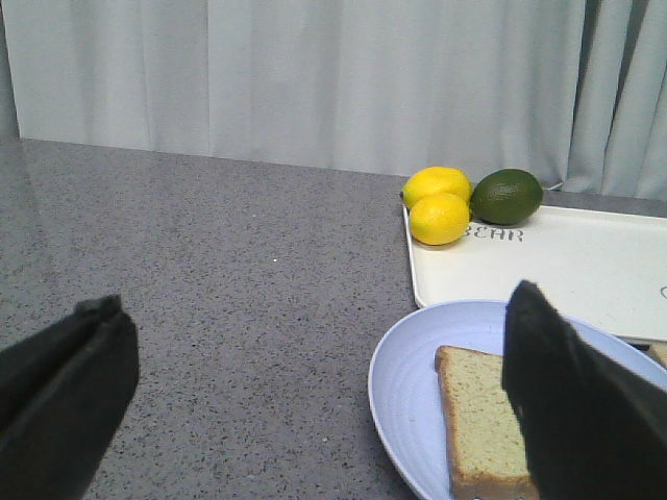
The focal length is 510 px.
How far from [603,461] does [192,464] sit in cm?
28.8

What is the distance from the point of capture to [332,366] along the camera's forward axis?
0.395 m

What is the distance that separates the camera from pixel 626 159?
737 millimetres

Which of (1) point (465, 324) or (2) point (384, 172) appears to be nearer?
(1) point (465, 324)

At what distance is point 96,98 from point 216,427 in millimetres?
578

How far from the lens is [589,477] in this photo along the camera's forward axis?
76 millimetres

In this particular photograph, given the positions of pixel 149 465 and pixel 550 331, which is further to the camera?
pixel 149 465

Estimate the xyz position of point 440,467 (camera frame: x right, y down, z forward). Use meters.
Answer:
(0.065, 0.147, 0.315)

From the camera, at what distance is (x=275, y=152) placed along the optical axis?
76.6 cm

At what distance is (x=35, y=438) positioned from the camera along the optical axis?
0.069m

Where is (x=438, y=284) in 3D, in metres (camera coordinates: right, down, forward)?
(0.104, 0.058, 0.510)

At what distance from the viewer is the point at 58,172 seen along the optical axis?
68.0cm

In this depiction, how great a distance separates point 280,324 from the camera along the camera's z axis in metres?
0.435

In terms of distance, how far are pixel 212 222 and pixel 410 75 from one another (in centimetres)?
33.8

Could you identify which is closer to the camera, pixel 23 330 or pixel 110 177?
pixel 23 330

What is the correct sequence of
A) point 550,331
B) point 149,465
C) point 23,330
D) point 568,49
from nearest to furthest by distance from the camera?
point 550,331
point 149,465
point 23,330
point 568,49

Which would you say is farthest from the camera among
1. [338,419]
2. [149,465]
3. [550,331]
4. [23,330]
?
[23,330]

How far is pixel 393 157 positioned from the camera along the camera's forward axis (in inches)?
30.12

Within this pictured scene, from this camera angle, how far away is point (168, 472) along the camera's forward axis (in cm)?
30.4

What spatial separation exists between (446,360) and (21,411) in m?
0.339

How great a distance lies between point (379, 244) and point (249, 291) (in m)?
0.170

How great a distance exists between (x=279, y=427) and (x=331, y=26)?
0.524m

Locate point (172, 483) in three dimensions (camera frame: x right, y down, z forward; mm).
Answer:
(-93, 148, 298)
